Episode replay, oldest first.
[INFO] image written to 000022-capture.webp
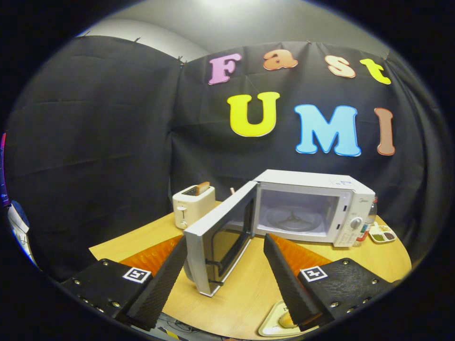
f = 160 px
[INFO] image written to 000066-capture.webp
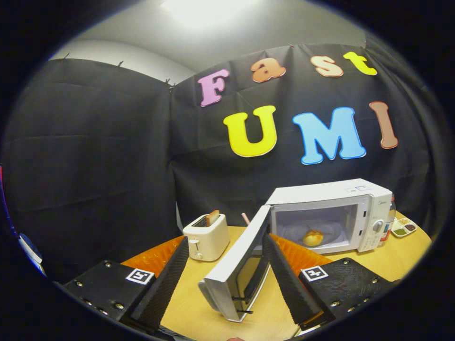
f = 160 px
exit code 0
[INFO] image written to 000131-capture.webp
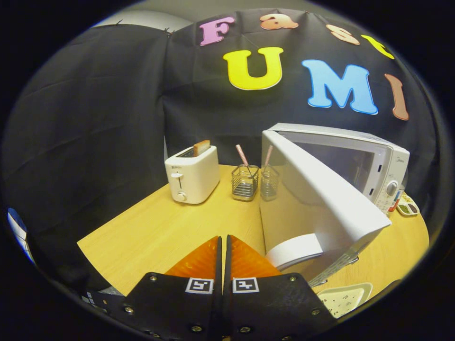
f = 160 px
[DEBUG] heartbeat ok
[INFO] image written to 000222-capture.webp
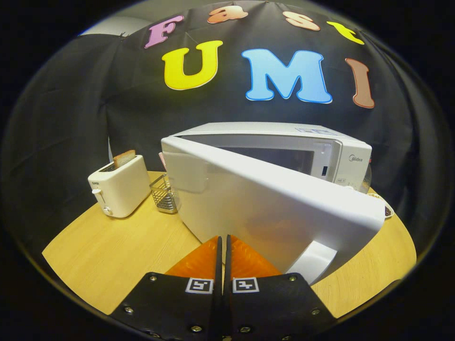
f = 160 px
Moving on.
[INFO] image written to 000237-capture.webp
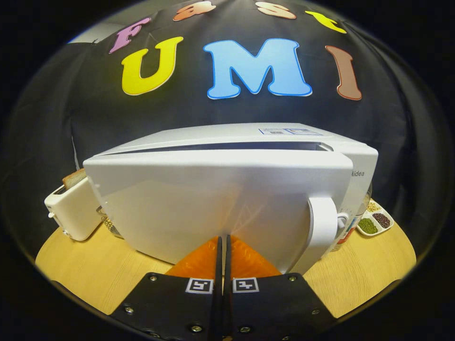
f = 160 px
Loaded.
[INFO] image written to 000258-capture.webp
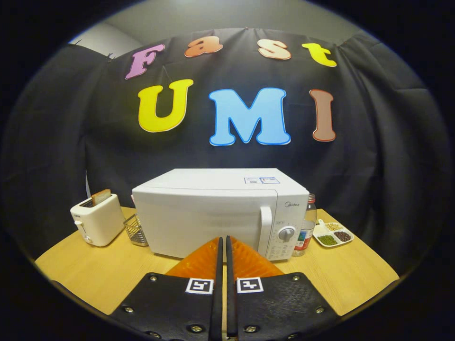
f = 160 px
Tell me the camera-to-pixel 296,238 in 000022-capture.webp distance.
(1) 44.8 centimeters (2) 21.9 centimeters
(1)
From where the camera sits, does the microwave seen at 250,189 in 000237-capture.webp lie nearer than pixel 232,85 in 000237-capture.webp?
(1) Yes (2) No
(1)
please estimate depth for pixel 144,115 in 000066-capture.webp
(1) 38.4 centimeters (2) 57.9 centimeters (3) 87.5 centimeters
(3)
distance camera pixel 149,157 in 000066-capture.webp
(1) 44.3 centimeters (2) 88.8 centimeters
(2)
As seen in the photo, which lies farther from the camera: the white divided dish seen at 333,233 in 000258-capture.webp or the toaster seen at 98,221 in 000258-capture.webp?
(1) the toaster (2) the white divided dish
(2)
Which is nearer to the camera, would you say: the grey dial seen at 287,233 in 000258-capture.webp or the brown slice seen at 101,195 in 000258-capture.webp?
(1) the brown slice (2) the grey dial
(2)
